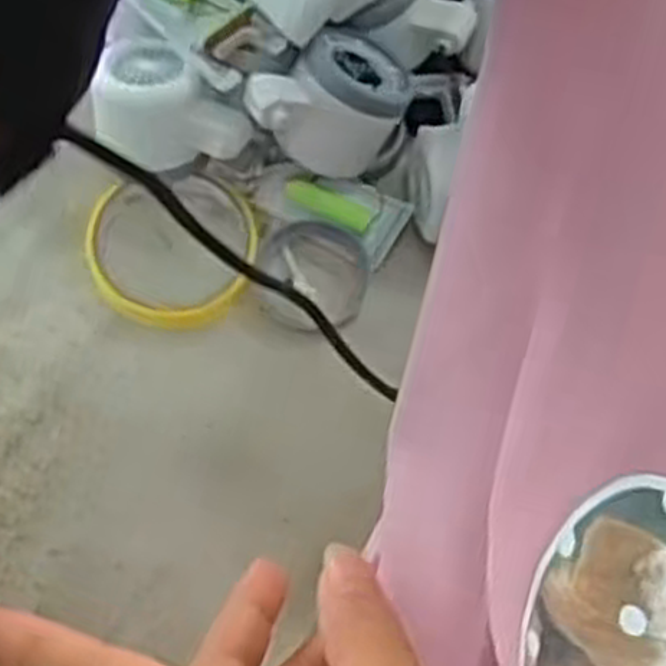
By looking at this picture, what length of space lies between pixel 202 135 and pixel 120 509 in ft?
0.633

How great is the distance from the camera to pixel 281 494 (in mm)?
560

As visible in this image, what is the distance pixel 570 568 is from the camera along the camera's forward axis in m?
0.203

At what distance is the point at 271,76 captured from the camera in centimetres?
56.1

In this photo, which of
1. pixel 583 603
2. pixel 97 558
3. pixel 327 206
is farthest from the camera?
pixel 327 206

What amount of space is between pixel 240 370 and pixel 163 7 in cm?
18.7

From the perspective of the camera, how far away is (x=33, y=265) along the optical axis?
590 millimetres

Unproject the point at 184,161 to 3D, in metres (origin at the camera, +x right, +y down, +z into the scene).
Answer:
(-0.077, -0.087, 0.580)

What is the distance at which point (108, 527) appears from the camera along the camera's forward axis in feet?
1.775

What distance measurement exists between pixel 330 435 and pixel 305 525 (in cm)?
4.8

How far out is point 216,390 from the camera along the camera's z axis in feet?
1.840

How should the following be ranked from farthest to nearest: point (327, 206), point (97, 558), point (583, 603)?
point (327, 206), point (97, 558), point (583, 603)

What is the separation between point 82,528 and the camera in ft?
1.761

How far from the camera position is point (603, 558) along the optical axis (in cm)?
19.6

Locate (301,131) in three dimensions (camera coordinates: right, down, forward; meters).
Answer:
(-0.017, -0.100, 0.573)

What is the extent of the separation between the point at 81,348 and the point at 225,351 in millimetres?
75

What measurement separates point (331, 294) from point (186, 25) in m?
0.154

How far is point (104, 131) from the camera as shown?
1.848ft

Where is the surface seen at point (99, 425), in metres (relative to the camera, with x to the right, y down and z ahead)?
(-0.118, 0.046, 0.552)

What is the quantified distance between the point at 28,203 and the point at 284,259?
14.3 centimetres

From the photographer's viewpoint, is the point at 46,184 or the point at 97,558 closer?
the point at 97,558

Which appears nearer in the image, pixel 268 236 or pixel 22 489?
pixel 22 489

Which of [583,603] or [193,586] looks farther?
[193,586]
